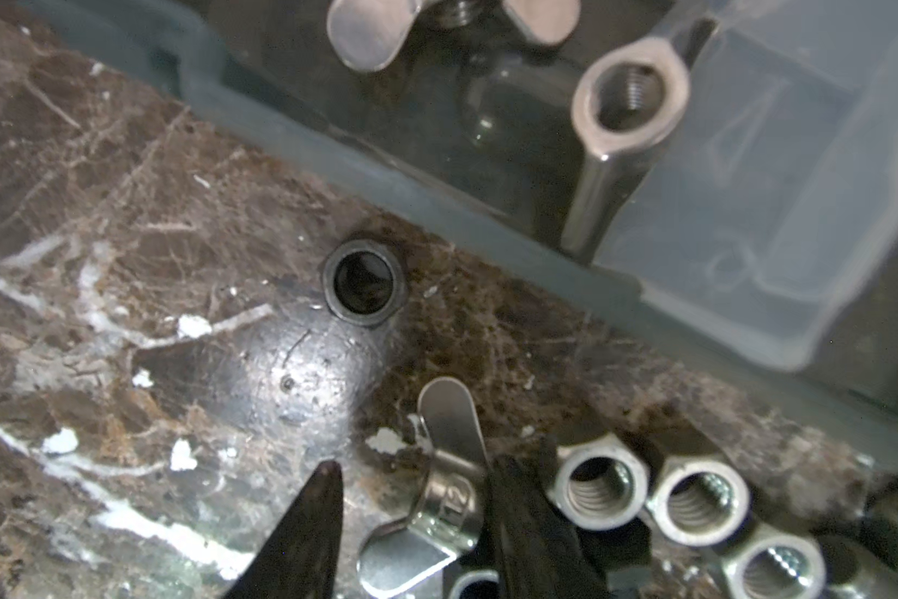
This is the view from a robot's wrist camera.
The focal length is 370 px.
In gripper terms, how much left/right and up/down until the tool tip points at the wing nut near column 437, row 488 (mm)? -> right 6 millimetres, down 2 millimetres
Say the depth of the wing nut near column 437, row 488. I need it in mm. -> about 94 millimetres
